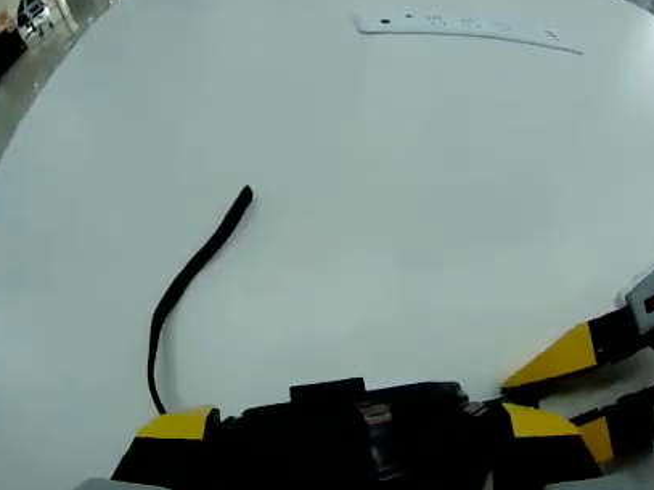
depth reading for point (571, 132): 22.2 cm.
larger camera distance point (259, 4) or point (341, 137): Point (259, 4).
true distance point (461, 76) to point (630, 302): 23.2 cm.
